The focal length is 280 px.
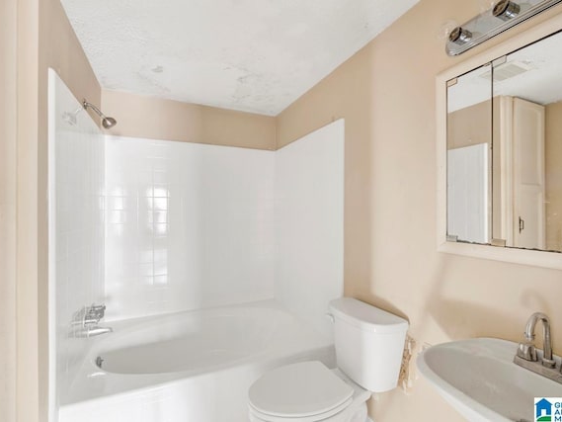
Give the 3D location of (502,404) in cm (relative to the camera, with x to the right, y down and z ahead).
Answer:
(67, 59, 83)

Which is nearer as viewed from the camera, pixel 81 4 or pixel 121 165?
pixel 81 4

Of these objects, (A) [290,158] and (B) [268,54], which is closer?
(B) [268,54]

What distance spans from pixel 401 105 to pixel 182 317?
2287 mm

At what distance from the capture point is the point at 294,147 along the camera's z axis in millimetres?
2445

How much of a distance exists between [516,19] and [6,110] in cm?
186

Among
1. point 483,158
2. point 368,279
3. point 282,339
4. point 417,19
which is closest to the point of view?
point 483,158

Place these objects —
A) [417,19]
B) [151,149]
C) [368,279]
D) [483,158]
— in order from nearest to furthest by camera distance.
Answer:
[483,158] < [417,19] < [368,279] < [151,149]

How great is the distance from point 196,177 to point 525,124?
90.3 inches

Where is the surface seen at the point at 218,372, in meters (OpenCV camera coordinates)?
(-0.35, 0.91, 1.55)

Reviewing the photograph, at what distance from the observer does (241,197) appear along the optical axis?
2731 millimetres

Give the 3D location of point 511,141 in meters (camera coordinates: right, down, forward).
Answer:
(0.80, -0.24, 0.96)

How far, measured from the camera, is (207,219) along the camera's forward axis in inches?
102

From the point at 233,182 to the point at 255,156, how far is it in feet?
1.15

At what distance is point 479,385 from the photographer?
883 mm

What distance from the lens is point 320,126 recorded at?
210 centimetres

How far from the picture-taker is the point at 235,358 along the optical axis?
7.92 ft

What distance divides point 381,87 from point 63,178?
5.65ft

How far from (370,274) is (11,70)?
188 centimetres

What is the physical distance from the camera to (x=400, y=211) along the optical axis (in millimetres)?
1396

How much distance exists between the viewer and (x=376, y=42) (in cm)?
154

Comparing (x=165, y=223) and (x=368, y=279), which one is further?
(x=165, y=223)

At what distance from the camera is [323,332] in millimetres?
1975
